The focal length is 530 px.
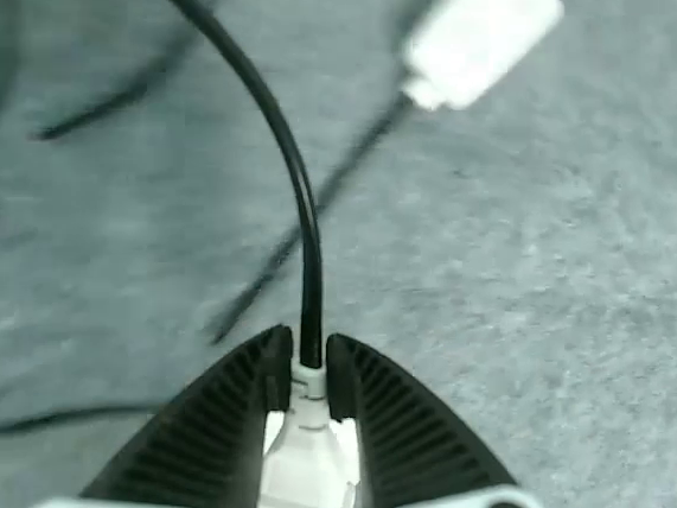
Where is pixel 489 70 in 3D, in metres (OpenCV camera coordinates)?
(0.052, -0.064, 0.184)

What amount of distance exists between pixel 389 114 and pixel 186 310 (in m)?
0.112

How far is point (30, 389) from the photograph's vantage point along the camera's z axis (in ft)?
0.749

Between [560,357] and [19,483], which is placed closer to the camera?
[560,357]

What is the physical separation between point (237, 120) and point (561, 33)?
0.413 feet

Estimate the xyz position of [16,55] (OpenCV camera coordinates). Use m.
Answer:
(-0.125, -0.077, 0.209)

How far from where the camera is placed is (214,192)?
21.2 cm

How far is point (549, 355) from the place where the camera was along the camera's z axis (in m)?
0.214

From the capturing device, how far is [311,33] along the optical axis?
7.93 inches

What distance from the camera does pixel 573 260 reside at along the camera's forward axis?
20.8cm

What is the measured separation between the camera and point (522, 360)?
0.215 metres

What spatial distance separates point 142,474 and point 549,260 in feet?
0.561

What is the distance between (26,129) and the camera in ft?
0.698

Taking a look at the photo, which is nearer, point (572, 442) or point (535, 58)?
point (535, 58)

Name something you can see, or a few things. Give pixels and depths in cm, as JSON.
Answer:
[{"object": "white plug", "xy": [307, 438], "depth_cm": 12.4}, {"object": "white socket block", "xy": [479, 23], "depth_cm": 17.9}]

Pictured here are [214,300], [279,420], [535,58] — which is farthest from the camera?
[214,300]

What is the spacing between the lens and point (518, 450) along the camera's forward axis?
0.220 meters

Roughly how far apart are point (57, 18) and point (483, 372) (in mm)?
216
